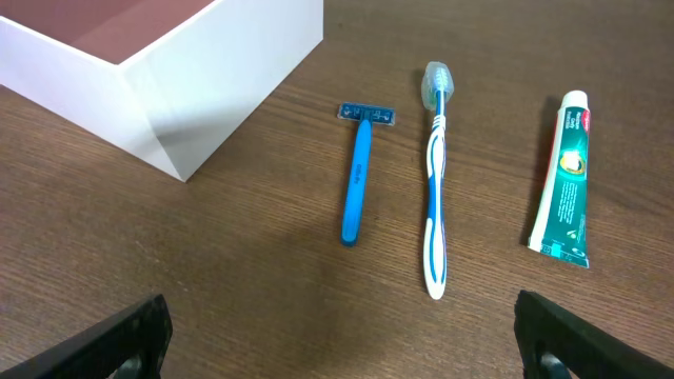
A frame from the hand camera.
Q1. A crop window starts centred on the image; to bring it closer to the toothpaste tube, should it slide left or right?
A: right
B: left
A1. A

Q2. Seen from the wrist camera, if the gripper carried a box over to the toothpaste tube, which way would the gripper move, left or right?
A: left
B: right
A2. B

